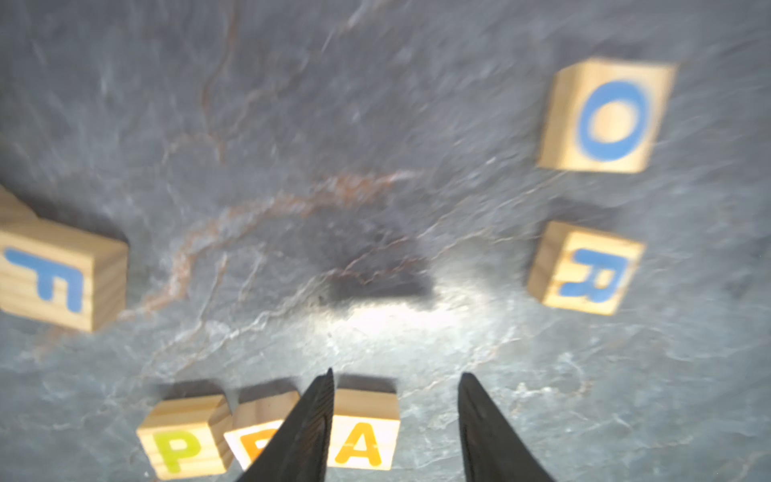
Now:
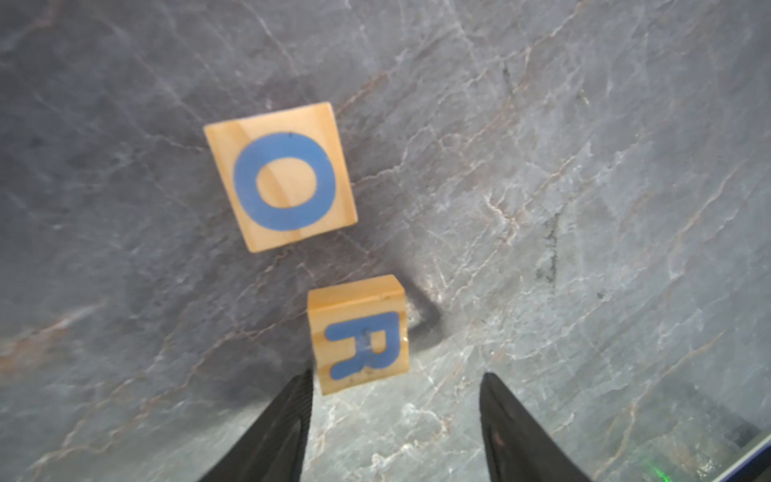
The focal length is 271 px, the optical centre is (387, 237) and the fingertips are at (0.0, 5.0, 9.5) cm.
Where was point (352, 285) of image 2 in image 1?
[589, 229]
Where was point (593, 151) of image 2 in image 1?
out of view
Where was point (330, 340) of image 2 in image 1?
[574, 261]
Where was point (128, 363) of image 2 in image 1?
[411, 225]
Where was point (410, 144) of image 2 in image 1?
[683, 125]
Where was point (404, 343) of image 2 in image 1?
[620, 289]
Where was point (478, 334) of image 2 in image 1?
[650, 318]
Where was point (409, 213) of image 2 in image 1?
[650, 186]
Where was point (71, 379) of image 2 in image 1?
[375, 221]
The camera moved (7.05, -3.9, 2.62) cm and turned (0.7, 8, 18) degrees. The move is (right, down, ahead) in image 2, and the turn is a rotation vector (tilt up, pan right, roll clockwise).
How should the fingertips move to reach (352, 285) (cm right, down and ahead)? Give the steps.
Same point in image 1: (589, 229)
Lens distortion: small
With the camera's turn undone = (589, 229) rotated by (-0.7, -8, -18) degrees = (525, 182)
Shift in x = 525 - 352 = 173 px
Pixels from centre = 525 - 387 = 138 px
Depth = (focal length × move right - pixels from centre × move ahead) / shift = (271 × 7.05 - 138 × 2.62) / 173 = (1910.55 - 361.56) / 173 = 1548.99 / 173 = 9.0 cm
Right of the camera = (x - centre x) × depth / focal length = (352 - 387) × 9.0 / 271 = -1.2 cm
Down from the camera = (y - centre y) × depth / focal length = (285 - 237) × 9.0 / 271 = 1.6 cm
From the fingertips = (right, down, depth) - fingertips = (-1.2, 1.6, 9.0) - (0.0, 5.0, 9.5) = (-1.2, -3.4, -0.5) cm
Between the fingers? no
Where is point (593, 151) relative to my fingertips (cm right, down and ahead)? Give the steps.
Same point in image 1: out of view, so can't triangulate
Depth ≈ 11.0 cm
Right of the camera ≈ 8.4 cm
Down from the camera ≈ -3.3 cm
From the fingertips = (right, down, depth) - fingertips = (8.4, -3.3, 11.0) - (0.0, 5.0, 9.5) = (8.4, -8.3, 1.5) cm
Between the fingers? no
